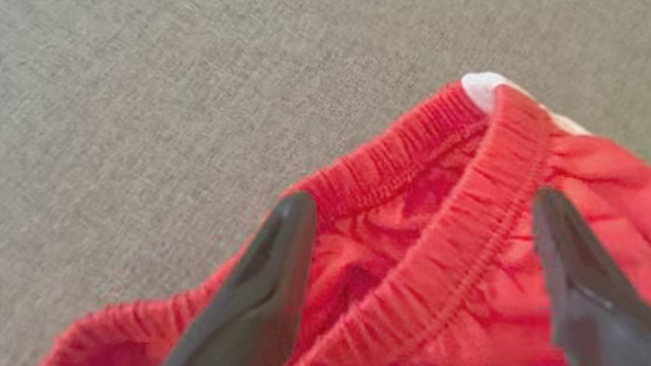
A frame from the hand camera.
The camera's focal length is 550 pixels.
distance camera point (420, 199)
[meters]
0.158 m

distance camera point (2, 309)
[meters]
0.160 m

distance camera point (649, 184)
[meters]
0.131 m

